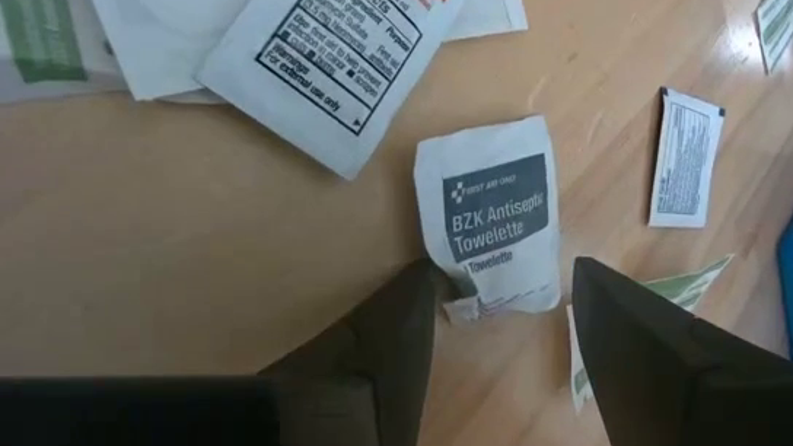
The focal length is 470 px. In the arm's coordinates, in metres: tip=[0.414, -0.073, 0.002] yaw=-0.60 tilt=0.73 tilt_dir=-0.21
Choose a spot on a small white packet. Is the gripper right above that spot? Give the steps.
Small white packet: at (685, 158)
Going straight down, the gripper lands at: (487, 270)
Gap right in the picture ≈ 0.104 m
Gap up in the picture ≈ 0.026 m
Picture right, in the arm's axes = (cos(yaw), sin(yaw)) = (cos(-0.60), sin(-0.60)) = (0.825, -0.565)
Picture up, in the arm's axes = (-sin(yaw), cos(yaw)) = (0.565, 0.825)
Move = gap right * picture right + gap up * picture up = 0.104 * (0.825, -0.565) + 0.026 * (0.565, 0.825) = (0.100, -0.037) m
Goal = tip + move = (0.414, -0.073) + (0.100, -0.037) = (0.514, -0.110) m
Distance to move = sqrt(0.100^2 + (-0.037)^2) = 0.107 m
Lined up (within 0.02 m)? 0.107 >= 0.02, so no
